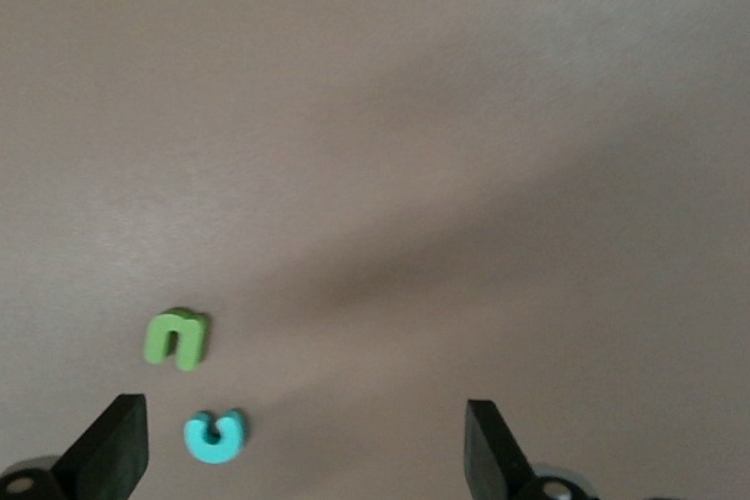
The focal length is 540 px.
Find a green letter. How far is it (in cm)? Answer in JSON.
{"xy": [176, 338], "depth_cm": 24.4}
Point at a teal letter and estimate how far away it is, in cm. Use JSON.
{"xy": [212, 439], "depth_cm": 24.5}
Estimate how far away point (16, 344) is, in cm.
24.6
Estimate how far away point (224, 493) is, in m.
0.251
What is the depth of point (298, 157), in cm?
23.4
